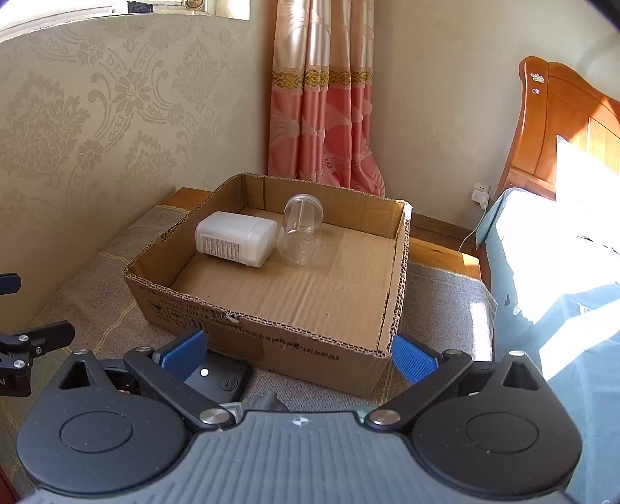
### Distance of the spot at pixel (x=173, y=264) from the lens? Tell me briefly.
Close to 31.7 cm.

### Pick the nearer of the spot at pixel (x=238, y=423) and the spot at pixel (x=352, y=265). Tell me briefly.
It looks like the spot at pixel (x=238, y=423) is nearer.

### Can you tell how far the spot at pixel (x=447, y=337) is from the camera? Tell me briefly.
29.3 cm, roughly.

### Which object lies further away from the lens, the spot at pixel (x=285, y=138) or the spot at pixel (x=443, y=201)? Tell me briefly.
Farther: the spot at pixel (x=443, y=201)

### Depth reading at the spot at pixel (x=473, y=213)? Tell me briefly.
128.4 cm from the camera.

